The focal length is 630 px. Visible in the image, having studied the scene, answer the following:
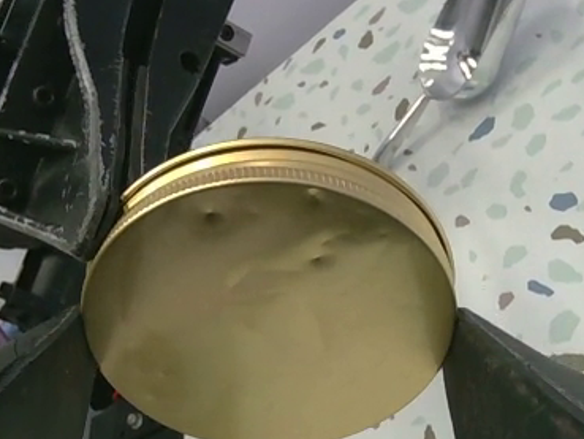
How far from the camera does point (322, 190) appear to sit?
113 millimetres

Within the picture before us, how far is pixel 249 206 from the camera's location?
0.114 m

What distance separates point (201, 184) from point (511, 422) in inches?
2.67

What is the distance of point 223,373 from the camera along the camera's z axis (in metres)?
0.136

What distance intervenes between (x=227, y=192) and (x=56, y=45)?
0.343 feet

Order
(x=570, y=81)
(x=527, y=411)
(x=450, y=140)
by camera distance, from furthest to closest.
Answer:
(x=450, y=140) → (x=570, y=81) → (x=527, y=411)

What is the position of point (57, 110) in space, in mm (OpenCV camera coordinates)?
(-70, -32, 184)

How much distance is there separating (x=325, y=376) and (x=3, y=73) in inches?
5.62

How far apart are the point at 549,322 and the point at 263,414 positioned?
0.759 ft

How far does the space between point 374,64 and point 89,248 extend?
1.524 feet

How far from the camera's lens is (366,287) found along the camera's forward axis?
12.5cm

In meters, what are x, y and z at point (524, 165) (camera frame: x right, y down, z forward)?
(0.143, -0.033, 0.387)

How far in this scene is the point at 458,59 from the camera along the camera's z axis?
420 millimetres

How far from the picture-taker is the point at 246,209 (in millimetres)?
115

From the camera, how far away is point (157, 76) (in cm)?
17.1

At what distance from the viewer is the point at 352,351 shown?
0.439ft

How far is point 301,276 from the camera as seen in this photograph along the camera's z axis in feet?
0.403

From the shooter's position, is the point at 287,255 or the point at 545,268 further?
the point at 545,268

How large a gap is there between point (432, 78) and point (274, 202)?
34.8 cm

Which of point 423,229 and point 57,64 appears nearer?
point 423,229

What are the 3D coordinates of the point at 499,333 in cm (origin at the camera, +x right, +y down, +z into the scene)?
(4.1, 2.2, 12.2)

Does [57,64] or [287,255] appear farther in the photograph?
[57,64]

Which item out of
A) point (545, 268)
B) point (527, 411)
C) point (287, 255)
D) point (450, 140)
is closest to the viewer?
point (527, 411)
